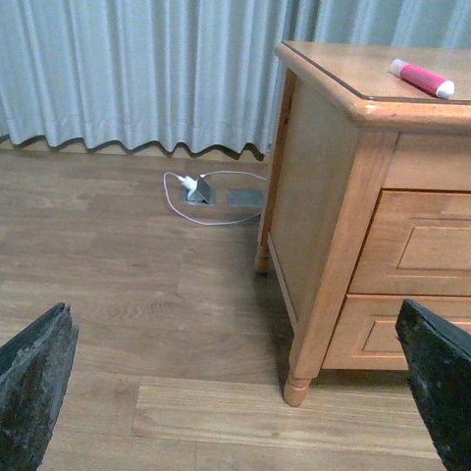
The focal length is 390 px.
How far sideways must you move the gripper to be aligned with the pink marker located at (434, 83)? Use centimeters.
22.2 cm to the right

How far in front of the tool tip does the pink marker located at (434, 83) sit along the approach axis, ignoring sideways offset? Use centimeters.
32.0 cm

